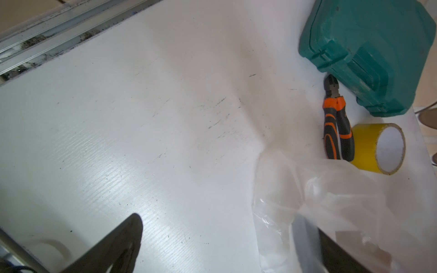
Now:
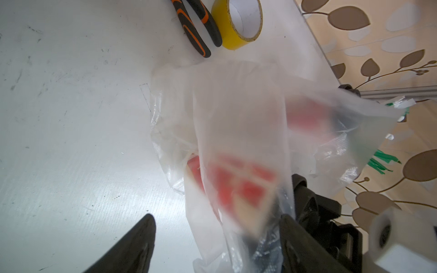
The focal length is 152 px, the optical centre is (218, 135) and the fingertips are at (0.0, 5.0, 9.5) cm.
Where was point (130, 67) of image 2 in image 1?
[275, 145]
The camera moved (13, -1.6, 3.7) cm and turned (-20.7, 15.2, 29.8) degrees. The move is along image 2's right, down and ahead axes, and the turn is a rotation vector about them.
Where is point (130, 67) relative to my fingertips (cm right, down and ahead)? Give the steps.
Same point in image 1: (275, 145)
Lens distortion: small
Without the rotation = (275, 145) rotated by (20.7, -15.2, -29.8) degrees = (219, 72)
Disparity in x = 219 - 130 = 89 px
Pixels from centre = 219 - 218 = 1 px
Depth = (focal length * move right - pixels from centre * move ahead) / disparity = (152 * 13 - 1 * 3.7) / 89 = (1976 - 3.7) / 89 = 1972.3 / 89 = 22.2 cm
Right of the camera: about -12.8 cm
Down from the camera: about -9.4 cm
Offset = (right, down, depth) - fingertips = (-12.8, -9.4, 22.2) - (0.0, 5.0, 9.5) = (-12.8, -14.4, 12.7) cm
Between the fingers? no
